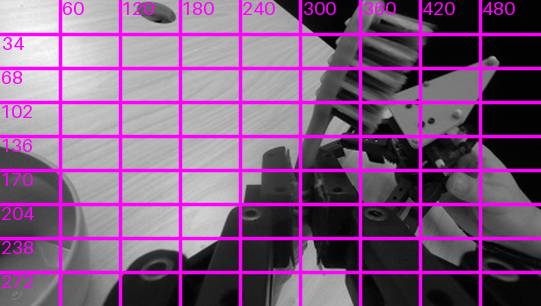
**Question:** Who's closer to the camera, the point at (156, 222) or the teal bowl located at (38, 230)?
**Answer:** the teal bowl located at (38, 230)

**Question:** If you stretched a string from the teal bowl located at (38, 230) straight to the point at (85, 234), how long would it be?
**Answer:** around 7.3cm

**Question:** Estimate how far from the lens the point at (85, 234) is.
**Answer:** around 12.7cm

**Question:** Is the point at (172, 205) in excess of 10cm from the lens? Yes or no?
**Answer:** yes

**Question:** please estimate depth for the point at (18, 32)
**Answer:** around 27.5cm

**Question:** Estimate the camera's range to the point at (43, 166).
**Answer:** around 12.3cm

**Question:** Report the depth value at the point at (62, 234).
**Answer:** around 17.1cm

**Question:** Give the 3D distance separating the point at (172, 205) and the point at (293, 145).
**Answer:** around 15.4cm

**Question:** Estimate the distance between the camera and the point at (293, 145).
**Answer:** around 32.9cm

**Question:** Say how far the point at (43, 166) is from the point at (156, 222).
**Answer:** around 11.1cm

